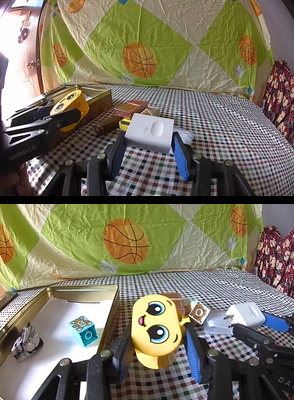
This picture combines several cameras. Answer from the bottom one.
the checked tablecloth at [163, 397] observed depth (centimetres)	12.5
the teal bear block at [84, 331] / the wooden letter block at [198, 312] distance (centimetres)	18.7
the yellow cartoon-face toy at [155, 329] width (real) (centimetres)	3.8
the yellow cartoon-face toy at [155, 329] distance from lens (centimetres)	10.3
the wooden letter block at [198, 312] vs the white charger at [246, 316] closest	white charger
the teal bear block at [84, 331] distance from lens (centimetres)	17.7
